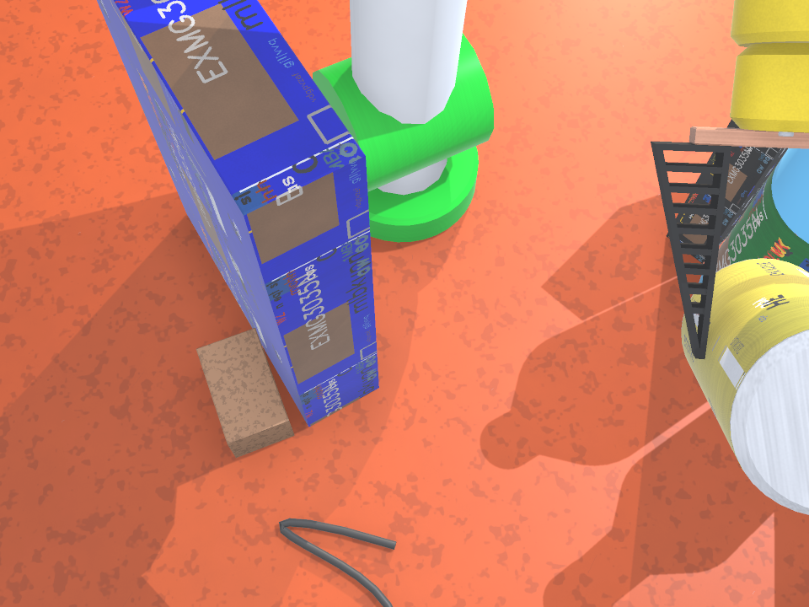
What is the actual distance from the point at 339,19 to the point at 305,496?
1.475 feet

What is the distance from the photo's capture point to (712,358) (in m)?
0.327

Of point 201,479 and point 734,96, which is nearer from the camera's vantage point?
point 734,96

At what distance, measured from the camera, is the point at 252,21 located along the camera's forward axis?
42.4cm

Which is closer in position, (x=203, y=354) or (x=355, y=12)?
(x=355, y=12)

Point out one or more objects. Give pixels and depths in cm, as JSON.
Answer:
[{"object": "box", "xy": [262, 184], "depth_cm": 38.5}]

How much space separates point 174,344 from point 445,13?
1.089 ft

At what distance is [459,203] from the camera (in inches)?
27.79

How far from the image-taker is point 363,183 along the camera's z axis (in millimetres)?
411

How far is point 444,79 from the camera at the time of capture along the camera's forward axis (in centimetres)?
58.8

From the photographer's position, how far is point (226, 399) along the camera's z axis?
2.057 feet

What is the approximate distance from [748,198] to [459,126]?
21.8 cm

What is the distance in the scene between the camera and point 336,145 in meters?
0.394

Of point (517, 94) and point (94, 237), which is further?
point (517, 94)

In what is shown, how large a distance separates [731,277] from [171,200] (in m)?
0.507

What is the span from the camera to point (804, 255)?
0.561m

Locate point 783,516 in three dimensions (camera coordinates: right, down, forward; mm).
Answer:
(273, 153, 632)

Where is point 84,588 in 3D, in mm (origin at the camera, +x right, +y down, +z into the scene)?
(-222, 197, 608)
